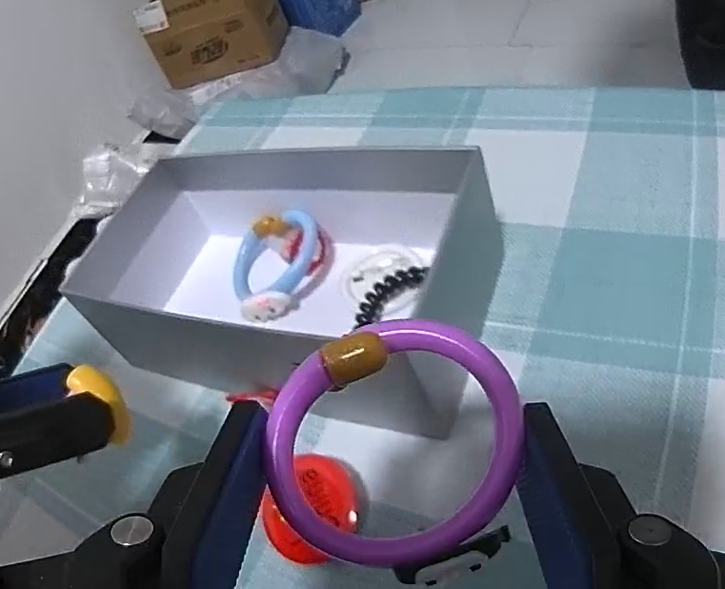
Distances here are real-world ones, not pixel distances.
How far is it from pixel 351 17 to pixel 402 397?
144.8 centimetres

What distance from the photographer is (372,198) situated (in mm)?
268

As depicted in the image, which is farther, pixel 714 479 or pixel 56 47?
pixel 56 47

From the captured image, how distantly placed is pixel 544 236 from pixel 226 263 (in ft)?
0.566

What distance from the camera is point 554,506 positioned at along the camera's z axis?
0.086 meters

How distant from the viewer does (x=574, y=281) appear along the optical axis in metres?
0.241

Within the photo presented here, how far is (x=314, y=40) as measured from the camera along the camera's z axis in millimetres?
1229

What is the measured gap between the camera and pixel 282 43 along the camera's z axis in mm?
1184

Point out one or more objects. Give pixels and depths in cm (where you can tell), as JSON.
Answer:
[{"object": "open grey box", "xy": [152, 330], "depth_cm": 23.7}, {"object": "brown bead", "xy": [354, 360], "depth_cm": 11.5}, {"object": "blue ring", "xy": [273, 268]}]

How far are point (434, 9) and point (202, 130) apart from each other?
1154 mm

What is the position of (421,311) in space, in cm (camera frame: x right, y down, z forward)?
(1.9, 0.5, 18.4)

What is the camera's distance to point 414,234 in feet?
0.904

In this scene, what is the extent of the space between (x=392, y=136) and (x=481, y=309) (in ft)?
0.514

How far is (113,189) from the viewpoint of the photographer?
1.111 metres

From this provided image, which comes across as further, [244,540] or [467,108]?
[467,108]

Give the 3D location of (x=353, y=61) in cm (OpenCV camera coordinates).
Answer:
(-2.4, -54.6, 130.7)

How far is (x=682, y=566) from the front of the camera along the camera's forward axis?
2.51 inches

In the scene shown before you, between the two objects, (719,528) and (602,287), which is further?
(602,287)
